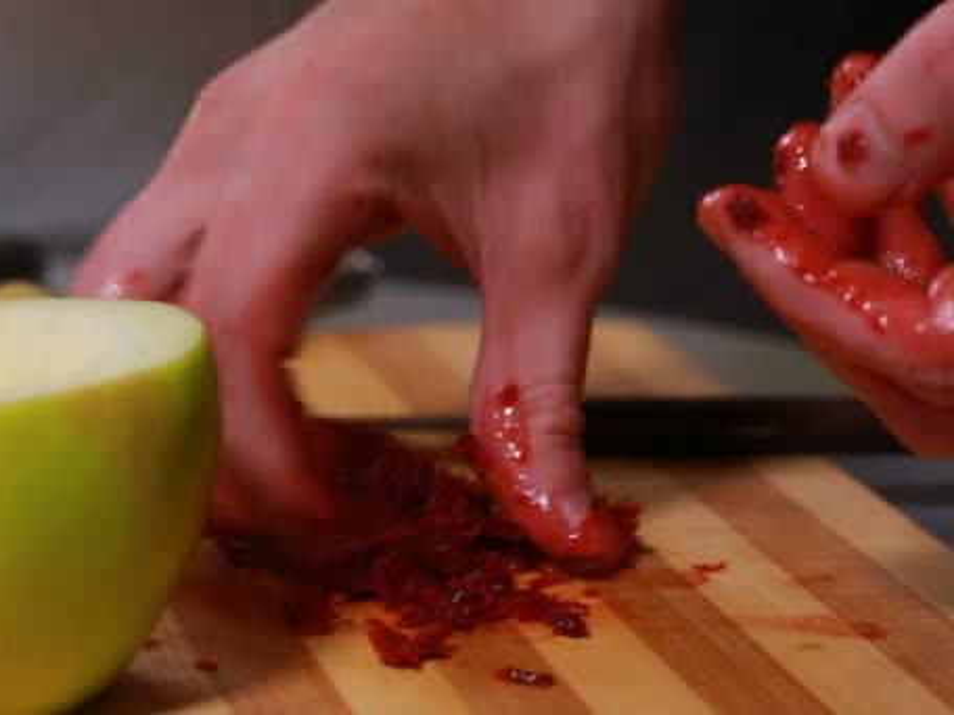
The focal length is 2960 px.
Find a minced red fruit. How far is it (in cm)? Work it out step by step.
Position in the image: (417, 557)
Edge pixels: (216, 536), (634, 532)
Span in the image = √((634 − 216)² + (536 − 532)²) = 418 px
Real span ≈ 7.8 cm
Distance = focal length × real span / span in the image = 2960 × 7.8 / 418 = 55.2 cm
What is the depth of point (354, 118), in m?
0.552
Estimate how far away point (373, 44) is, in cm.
56.3
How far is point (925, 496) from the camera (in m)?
0.636
